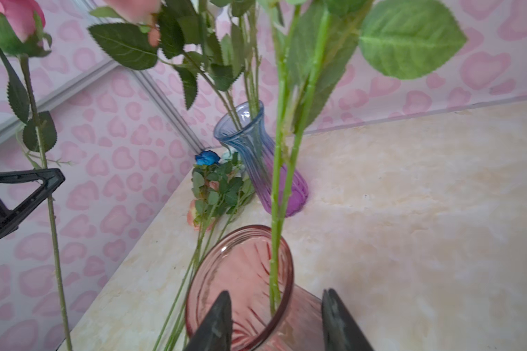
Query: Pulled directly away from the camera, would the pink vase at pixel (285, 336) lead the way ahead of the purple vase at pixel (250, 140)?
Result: no
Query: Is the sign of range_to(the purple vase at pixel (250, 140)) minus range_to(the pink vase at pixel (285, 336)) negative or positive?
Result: positive
